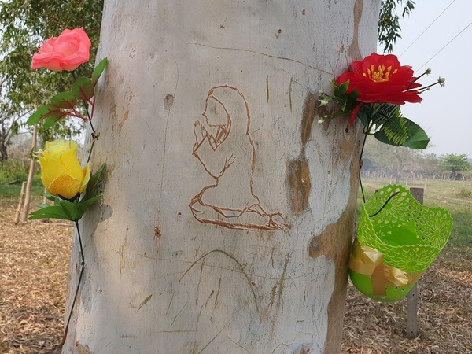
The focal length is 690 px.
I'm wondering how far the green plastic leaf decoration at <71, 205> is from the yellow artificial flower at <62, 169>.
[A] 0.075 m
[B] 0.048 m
B

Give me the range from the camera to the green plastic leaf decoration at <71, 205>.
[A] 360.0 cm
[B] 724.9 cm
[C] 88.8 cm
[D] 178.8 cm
C

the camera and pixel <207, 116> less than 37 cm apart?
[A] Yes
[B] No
B

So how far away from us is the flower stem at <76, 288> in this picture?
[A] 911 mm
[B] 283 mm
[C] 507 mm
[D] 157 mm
A

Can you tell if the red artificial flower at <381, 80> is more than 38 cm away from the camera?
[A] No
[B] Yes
B

